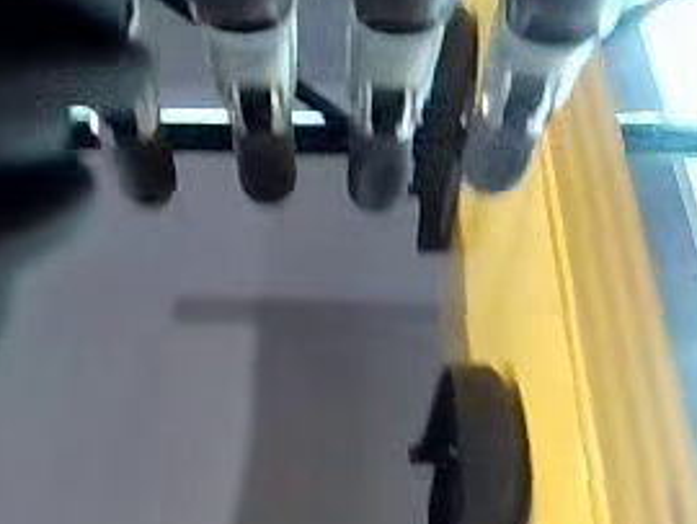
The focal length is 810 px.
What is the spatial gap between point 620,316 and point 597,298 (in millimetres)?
15

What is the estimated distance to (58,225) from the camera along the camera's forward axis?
0.07 metres

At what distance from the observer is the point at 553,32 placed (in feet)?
0.40

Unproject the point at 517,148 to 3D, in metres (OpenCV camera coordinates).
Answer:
(0.033, -0.022, 0.170)

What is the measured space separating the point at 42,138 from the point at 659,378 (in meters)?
0.40

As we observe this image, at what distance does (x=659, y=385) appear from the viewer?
0.42 m

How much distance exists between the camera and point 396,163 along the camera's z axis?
18.4 cm

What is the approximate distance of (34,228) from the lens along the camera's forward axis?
71 millimetres

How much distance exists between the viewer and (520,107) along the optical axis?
154 millimetres

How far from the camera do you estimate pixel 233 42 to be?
0.504ft

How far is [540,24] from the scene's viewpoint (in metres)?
0.12

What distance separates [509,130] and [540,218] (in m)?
0.35

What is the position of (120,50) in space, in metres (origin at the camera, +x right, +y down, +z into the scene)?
(-0.020, -0.018, 0.073)

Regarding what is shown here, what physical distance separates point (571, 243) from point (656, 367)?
8.7cm

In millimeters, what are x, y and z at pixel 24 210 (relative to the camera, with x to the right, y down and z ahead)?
(-28, -4, 70)

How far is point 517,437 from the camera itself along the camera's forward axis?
498 mm
